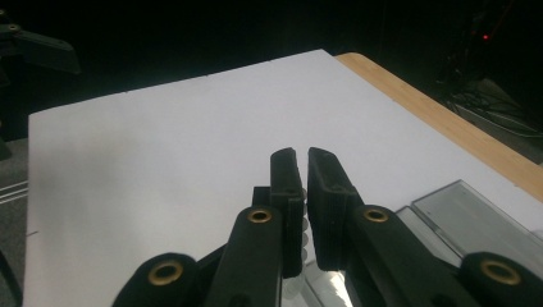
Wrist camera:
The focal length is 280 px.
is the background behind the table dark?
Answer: yes, it's mostly black back there.
What distance is the point located at (450, 218) from the camera at? Reply in plain English.
Answer: Its depth is about 30.2 cm.
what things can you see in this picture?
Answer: there's a black gripper, a white sheet on a wooden table, some clear plastic pieces, a few cables and a small red light.
How far does the surface at (470, 39) lie from the point of view of this shot? Reply in plain English.
Answer: About 167.5 cm.
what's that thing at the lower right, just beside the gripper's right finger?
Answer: it's a clear, flat plastic thing that looks like a case or lid.
